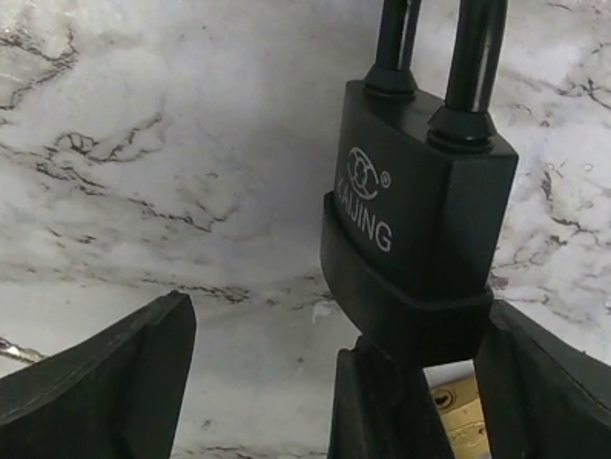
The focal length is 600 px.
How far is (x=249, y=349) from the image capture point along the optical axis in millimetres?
200

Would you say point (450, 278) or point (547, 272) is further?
point (547, 272)

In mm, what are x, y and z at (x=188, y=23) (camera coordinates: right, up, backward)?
(-27, 48, -143)

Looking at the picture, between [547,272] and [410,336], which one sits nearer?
[410,336]

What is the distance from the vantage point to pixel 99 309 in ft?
0.614

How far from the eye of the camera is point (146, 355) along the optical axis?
4.45 inches

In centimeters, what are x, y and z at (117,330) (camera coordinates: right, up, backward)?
(-3.4, -1.8, -11.1)

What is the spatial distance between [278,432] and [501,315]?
0.426ft

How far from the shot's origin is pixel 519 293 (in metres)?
0.194

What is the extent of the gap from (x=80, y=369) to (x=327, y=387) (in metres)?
0.128

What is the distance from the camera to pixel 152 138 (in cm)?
15.8

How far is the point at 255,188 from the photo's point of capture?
167 millimetres

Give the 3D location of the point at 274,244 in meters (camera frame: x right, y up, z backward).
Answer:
(-0.009, -0.004, -0.178)

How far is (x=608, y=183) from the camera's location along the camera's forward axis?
17.2 cm

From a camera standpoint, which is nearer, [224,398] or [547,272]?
[547,272]

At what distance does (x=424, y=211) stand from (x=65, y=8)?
0.095 metres

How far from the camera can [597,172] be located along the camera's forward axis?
0.558 ft

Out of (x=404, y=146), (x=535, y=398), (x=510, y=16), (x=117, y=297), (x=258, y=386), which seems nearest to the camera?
(x=535, y=398)

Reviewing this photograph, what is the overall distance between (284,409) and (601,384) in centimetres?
14.8

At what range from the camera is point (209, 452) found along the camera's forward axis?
8.92 inches

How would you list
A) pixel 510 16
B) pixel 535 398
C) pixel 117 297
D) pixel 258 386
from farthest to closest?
pixel 258 386 > pixel 117 297 > pixel 510 16 > pixel 535 398

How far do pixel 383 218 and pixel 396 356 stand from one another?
0.029m

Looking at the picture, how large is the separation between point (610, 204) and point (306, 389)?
117 millimetres
